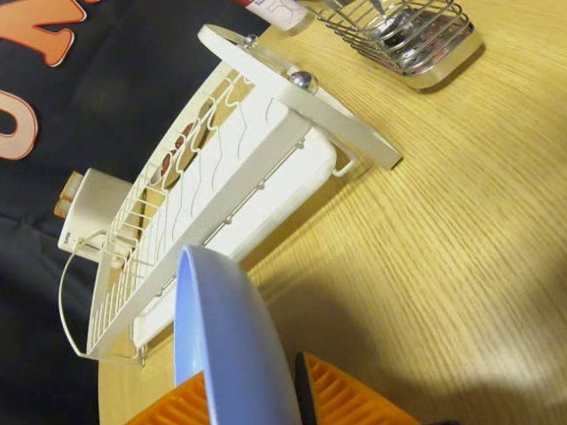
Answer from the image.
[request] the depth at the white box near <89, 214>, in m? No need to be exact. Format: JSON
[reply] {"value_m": 0.54}
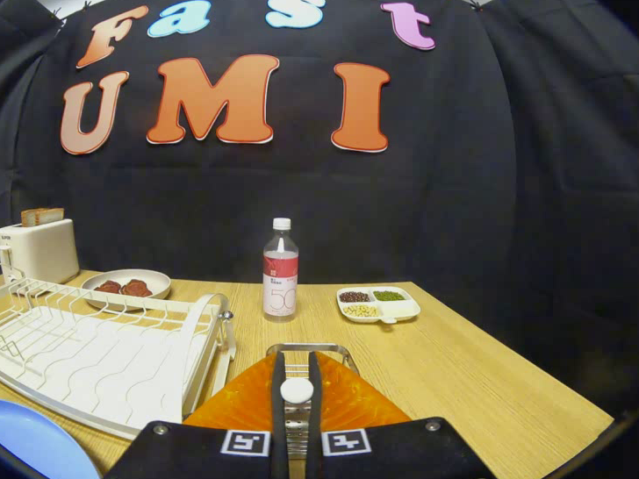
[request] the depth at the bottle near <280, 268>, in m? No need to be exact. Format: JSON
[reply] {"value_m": 0.44}
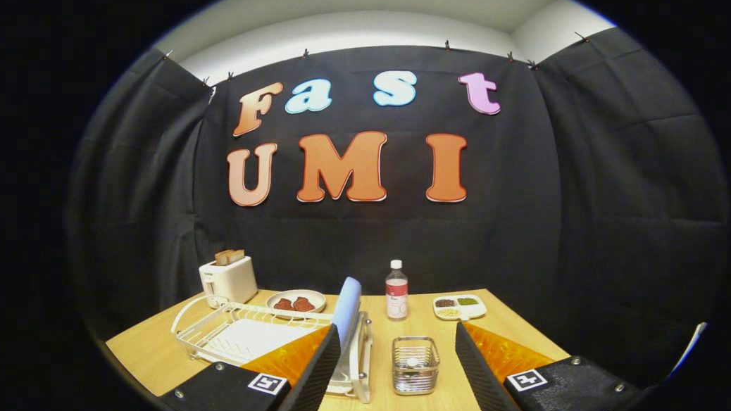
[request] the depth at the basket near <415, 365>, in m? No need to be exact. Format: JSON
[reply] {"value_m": 0.26}
